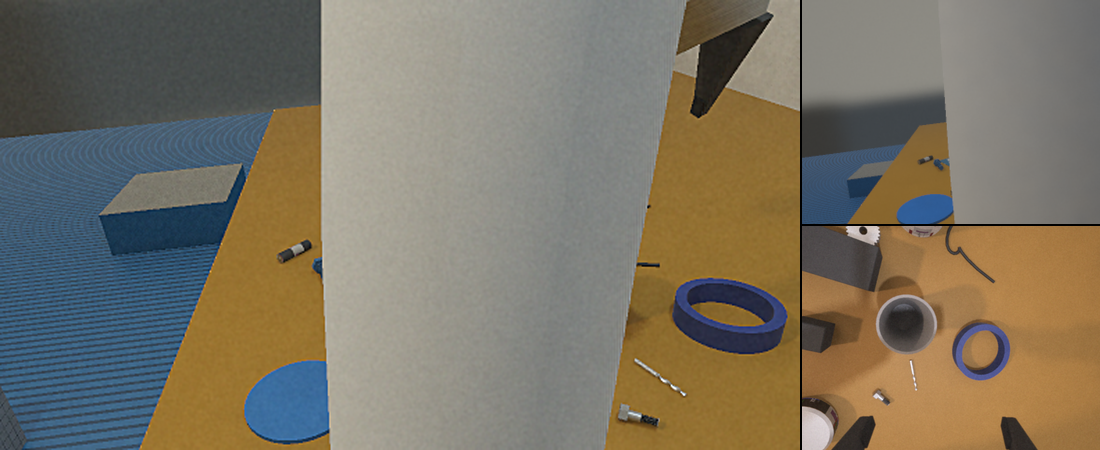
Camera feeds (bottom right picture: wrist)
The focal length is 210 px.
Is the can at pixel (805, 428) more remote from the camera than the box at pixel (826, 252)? yes
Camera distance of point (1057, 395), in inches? 17.0 in
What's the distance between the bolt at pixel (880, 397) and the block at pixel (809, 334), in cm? 14.0 cm
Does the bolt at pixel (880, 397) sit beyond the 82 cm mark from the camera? no
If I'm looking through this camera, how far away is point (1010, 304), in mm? 366 mm
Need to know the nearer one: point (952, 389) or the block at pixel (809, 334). the block at pixel (809, 334)
